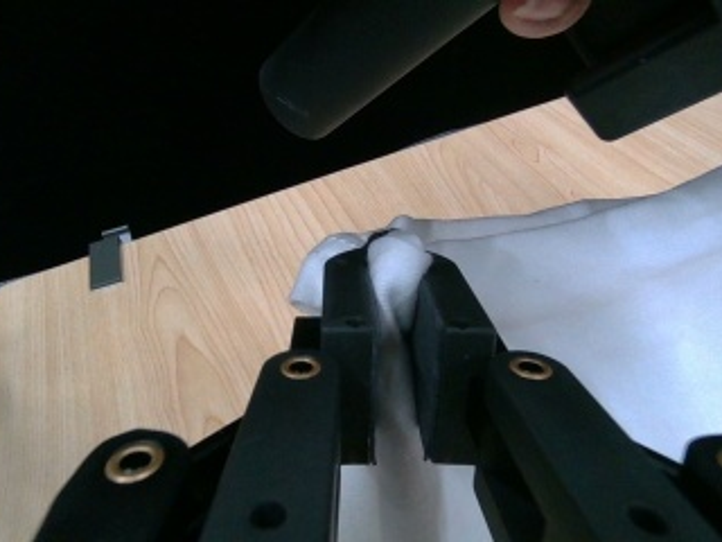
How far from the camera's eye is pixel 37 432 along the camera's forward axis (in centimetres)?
24.6

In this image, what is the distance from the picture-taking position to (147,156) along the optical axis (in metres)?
0.867

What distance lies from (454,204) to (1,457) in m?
0.308

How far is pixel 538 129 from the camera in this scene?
40.7 cm

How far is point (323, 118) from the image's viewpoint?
121mm

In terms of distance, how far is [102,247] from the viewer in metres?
0.333

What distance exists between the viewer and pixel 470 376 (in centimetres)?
7.9

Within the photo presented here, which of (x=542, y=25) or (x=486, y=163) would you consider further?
(x=486, y=163)

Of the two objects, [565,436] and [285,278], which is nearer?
[565,436]

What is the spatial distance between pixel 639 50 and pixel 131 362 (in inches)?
10.74

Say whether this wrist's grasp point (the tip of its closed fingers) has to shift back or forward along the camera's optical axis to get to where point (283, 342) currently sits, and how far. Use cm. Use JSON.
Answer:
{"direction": "forward", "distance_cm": 16.6}

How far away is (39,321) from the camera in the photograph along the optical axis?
294 mm

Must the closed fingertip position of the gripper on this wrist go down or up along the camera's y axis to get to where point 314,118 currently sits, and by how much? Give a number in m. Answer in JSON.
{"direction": "up", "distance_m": 0.044}

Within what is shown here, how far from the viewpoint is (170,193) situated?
0.939 m

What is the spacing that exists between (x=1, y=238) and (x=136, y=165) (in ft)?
1.023

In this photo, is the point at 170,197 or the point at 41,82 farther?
the point at 170,197

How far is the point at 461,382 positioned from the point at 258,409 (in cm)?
3.3

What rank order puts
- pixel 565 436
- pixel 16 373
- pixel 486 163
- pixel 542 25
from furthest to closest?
pixel 486 163 → pixel 16 373 → pixel 542 25 → pixel 565 436

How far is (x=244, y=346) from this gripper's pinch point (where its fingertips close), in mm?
182

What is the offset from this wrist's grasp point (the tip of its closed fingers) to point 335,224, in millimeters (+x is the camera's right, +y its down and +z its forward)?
(-21, -39, 229)

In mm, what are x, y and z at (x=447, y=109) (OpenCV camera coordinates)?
(184, -344, 1054)

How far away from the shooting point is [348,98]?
0.117m

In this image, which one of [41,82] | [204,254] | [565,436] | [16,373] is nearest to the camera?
[565,436]

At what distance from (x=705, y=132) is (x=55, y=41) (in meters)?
0.808

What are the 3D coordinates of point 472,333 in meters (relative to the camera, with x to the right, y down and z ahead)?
(0.017, 0.010, 0.077)

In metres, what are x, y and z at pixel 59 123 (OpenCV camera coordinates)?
(-0.493, -0.242, 0.774)

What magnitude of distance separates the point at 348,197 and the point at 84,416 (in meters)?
0.219
